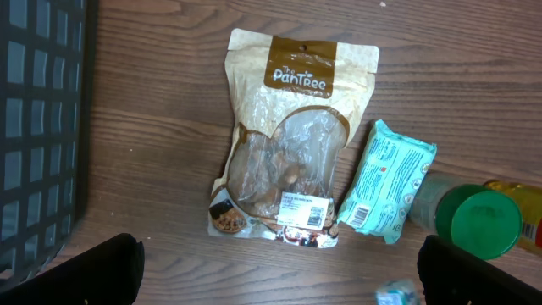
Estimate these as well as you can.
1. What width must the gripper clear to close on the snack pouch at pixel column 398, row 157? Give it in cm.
Probably around 7.0 cm.
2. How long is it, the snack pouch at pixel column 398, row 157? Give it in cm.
Around 11.9 cm long.
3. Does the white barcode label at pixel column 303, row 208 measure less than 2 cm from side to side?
no
